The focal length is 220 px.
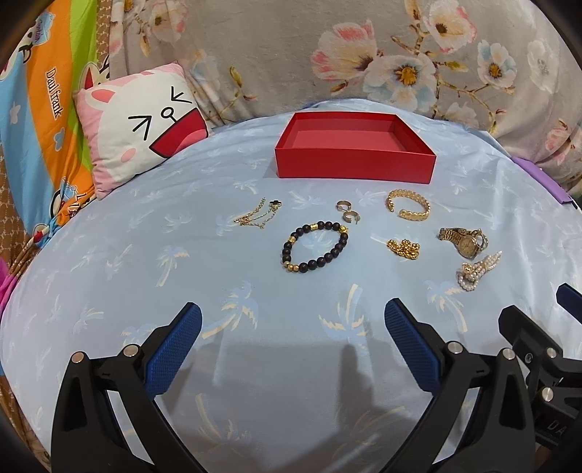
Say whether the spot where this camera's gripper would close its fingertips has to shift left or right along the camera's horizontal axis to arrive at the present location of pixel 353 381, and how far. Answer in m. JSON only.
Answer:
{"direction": "right", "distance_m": 0.039}

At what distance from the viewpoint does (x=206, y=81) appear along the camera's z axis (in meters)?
0.531

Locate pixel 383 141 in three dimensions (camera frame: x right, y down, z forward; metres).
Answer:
(0.200, -0.205, 0.424)

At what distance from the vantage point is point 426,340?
69 millimetres

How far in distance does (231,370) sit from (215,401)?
2.6 centimetres

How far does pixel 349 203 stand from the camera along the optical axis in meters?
0.260

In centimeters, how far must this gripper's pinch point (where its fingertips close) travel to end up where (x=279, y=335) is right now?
3.9

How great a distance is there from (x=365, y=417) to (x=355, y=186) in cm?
27.2

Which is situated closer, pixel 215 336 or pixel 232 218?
pixel 215 336

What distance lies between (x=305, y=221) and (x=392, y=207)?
0.106 metres

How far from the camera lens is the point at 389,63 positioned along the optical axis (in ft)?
1.374

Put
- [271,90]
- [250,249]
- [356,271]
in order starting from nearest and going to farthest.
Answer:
[356,271] < [250,249] < [271,90]

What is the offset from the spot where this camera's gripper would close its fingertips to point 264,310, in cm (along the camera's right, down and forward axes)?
(-2.0, 2.1, 3.2)

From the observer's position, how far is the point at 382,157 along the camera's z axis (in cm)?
28.2

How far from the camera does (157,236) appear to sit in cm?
24.5

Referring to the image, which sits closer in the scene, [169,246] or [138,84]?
[169,246]

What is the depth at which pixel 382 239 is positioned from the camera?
211 millimetres

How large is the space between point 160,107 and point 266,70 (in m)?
0.299

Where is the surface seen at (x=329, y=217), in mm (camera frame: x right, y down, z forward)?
(42, -21, 246)

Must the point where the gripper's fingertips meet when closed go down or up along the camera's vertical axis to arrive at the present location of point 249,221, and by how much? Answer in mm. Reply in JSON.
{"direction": "up", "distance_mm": 52}

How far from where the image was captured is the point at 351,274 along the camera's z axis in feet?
0.596

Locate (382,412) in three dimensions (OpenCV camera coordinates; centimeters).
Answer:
(5.5, 10.6, 9.5)

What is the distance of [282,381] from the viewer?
12.0 centimetres

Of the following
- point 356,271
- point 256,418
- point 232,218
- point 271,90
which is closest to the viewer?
point 256,418

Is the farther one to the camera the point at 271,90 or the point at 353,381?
the point at 271,90

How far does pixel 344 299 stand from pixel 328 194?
159mm

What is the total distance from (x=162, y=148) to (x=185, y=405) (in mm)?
537
